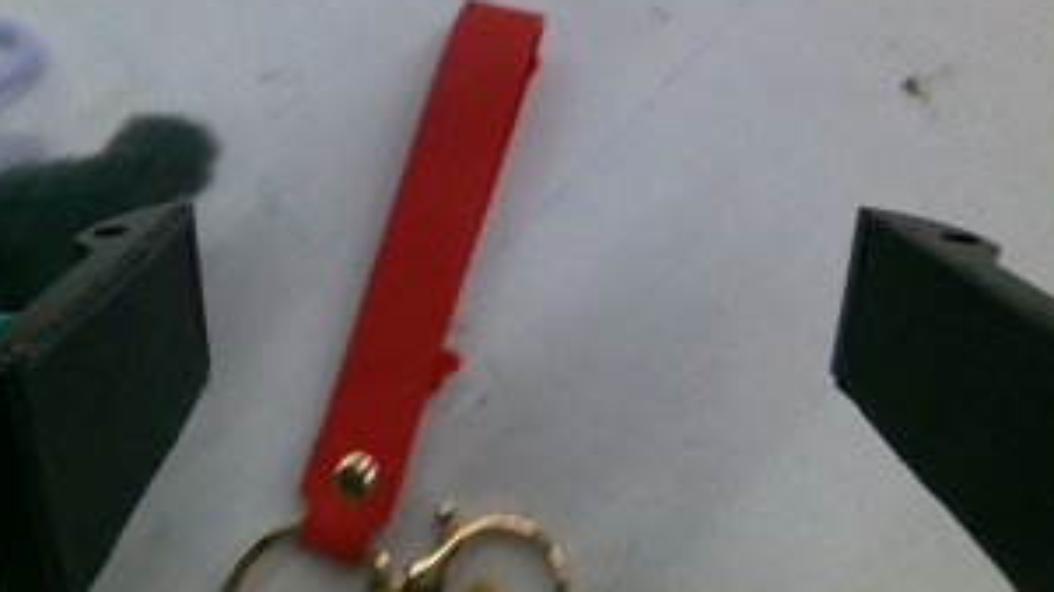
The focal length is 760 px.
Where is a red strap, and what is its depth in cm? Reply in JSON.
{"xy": [400, 362], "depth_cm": 13.6}
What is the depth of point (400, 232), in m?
0.141
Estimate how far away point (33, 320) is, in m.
0.069
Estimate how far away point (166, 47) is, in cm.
16.3
